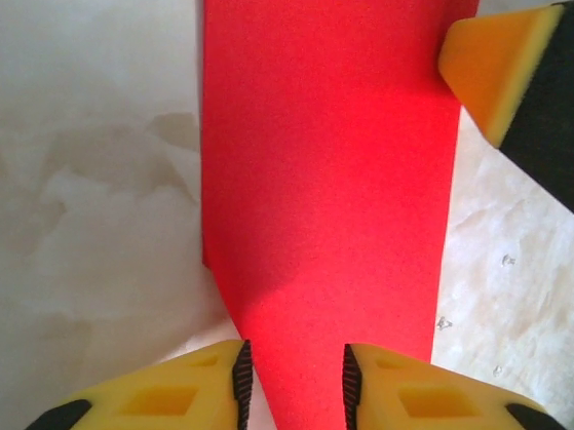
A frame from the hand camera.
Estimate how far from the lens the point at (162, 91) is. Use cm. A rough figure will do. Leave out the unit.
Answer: 8
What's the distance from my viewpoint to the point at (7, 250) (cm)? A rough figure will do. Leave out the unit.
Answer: 7
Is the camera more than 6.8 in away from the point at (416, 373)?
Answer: No.
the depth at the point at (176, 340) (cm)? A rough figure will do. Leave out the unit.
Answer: 10
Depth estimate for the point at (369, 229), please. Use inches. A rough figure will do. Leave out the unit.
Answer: 5
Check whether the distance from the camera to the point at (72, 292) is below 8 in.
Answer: Yes.
